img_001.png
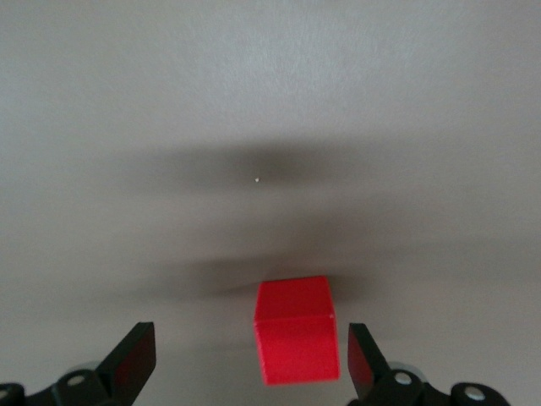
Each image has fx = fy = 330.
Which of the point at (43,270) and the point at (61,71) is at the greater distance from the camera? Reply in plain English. I'd go with the point at (43,270).
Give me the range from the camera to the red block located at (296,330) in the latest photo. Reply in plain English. Its depth is about 196 mm.
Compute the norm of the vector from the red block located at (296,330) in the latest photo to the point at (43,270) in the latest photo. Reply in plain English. It's about 192 mm.
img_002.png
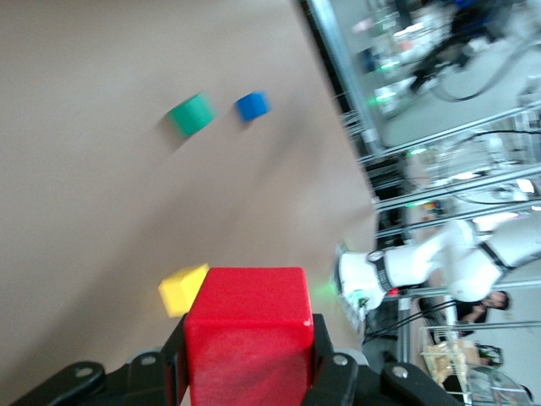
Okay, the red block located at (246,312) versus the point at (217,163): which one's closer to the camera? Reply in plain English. That would be the red block located at (246,312).
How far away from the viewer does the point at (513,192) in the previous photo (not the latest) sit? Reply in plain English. Looks like 216 mm.
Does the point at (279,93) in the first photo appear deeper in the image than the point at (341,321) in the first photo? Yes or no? No
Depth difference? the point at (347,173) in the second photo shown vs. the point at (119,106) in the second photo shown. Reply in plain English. About 904 mm further away.
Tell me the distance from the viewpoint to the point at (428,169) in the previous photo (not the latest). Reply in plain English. Roughly 214 mm from the viewpoint.
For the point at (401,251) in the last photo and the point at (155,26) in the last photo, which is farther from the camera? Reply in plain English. The point at (401,251) in the last photo is farther.
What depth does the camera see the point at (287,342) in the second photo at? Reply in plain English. About 123 mm from the camera.
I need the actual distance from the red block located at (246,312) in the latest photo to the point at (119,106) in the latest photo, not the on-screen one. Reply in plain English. That's roughly 450 mm.
